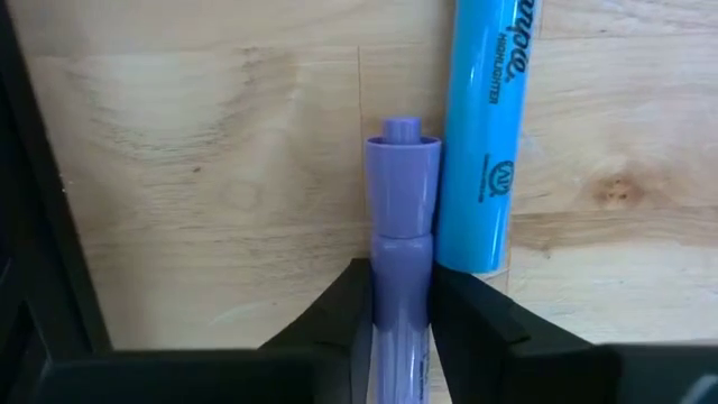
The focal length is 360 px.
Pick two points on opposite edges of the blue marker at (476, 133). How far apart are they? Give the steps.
Actual size ≈ 1.6 cm
Opposite edges: (445, 130), (518, 137)
Apparent size = sqrt((518 - 445)^2 + (137 - 130)^2) = 73 px
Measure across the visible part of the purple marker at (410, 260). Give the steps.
Actual size ≈ 1.5 cm
Opposite edges: (371, 260), (432, 260)
Apparent size = 432 - 371 = 61 px
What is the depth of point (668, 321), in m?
0.108
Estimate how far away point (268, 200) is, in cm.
9.2
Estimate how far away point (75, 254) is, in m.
0.094
